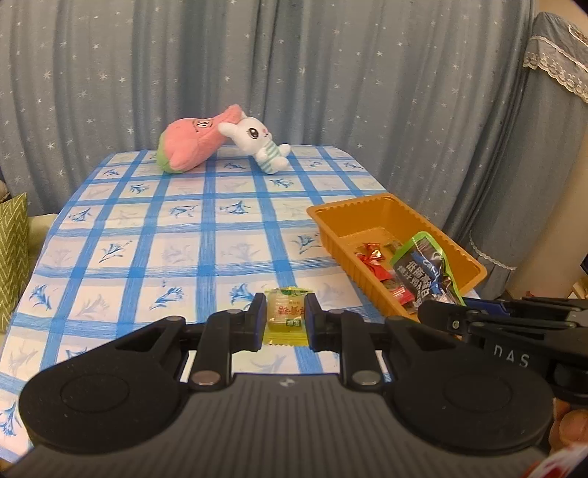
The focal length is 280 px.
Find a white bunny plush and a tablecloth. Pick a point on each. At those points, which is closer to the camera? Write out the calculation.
White bunny plush: at (257, 142), depth ≈ 62.9 cm
Tablecloth: at (206, 235), depth ≈ 48.3 cm
Depths: 48.3 < 62.9
Closer: tablecloth
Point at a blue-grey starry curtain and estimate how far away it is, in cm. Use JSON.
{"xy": [331, 74], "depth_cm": 83.1}
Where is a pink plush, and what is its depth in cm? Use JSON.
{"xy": [191, 142], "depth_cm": 60.3}
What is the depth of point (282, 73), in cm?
77.8
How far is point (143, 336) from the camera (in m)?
0.079
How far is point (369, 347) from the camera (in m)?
0.074
